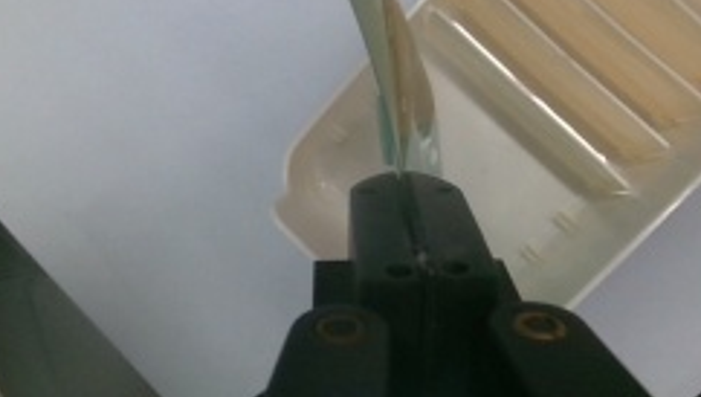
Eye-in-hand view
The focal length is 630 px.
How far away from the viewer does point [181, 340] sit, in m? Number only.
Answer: 0.394
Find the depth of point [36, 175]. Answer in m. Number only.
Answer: 0.399
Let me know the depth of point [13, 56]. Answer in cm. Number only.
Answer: 39.4
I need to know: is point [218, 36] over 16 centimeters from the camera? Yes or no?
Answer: Yes.
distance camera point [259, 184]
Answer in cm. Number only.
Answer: 37.8
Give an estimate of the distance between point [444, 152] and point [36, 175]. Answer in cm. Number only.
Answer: 25.8
